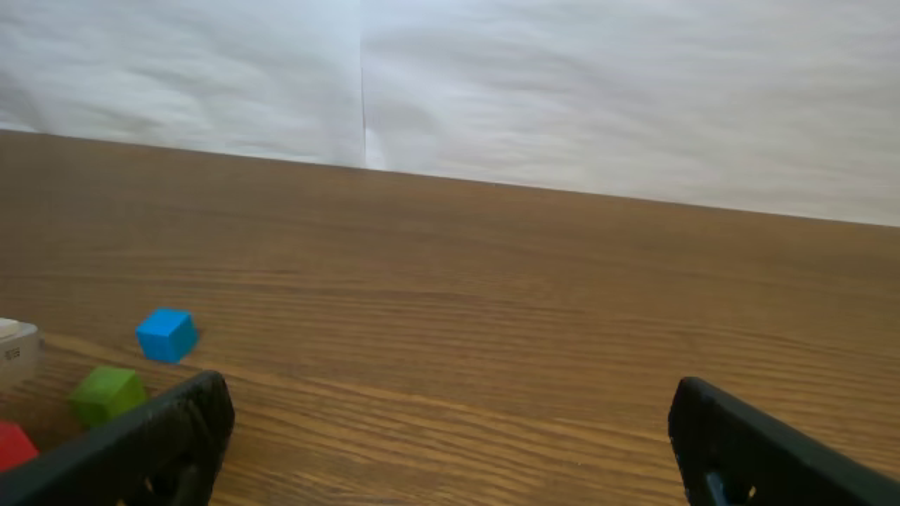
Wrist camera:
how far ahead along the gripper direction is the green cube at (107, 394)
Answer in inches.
4.9 in.
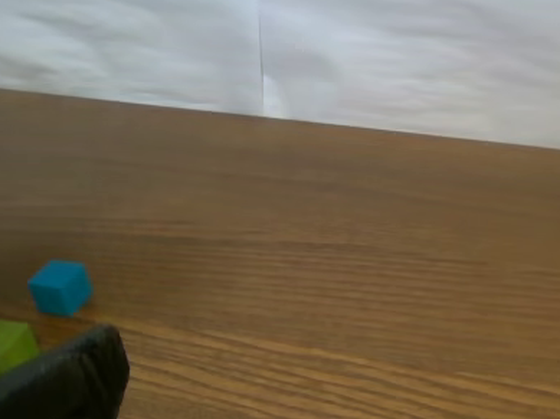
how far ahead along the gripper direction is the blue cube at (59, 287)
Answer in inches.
7.1 in.
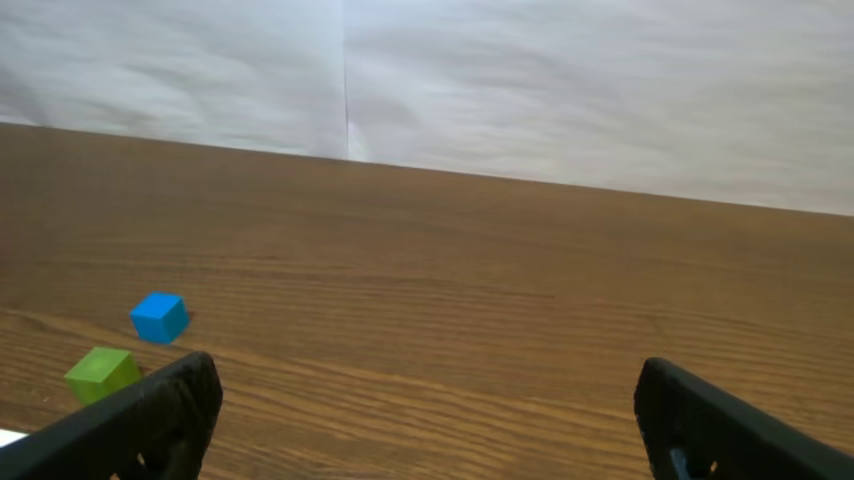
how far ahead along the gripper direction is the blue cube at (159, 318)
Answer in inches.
7.1 in.
